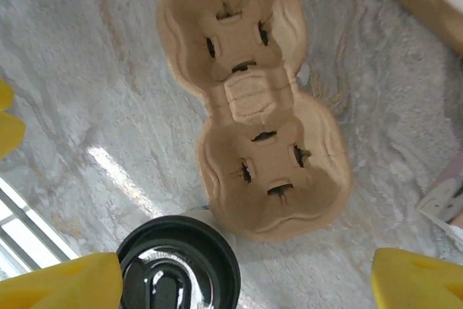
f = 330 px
How far are the fingers' ends from the brown moulded pulp cup carrier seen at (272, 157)? I need it in cm.
about 19.1 cm
